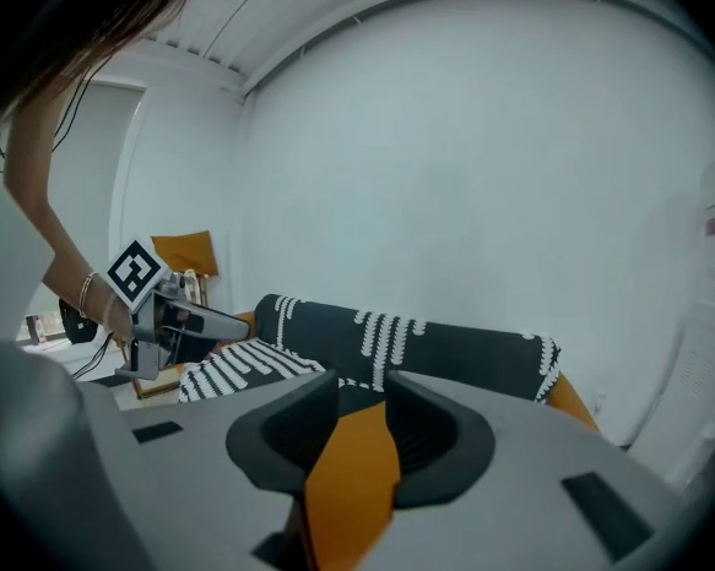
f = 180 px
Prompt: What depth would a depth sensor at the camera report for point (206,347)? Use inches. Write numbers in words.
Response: seven inches

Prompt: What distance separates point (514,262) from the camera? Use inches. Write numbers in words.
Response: twenty inches

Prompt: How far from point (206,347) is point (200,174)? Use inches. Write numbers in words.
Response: seventy-four inches

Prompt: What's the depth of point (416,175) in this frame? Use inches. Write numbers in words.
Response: twenty-six inches

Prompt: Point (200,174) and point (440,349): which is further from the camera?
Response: point (200,174)

